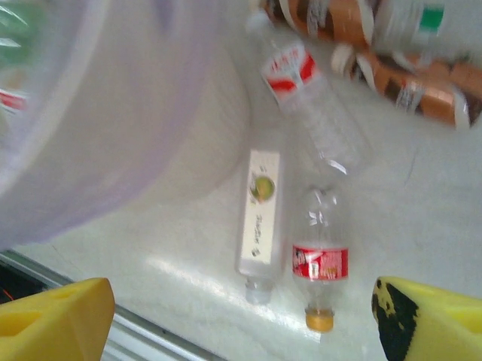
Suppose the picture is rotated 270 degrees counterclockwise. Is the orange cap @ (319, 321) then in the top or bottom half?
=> bottom
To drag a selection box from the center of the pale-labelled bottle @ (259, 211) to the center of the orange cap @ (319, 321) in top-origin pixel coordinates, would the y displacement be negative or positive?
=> positive
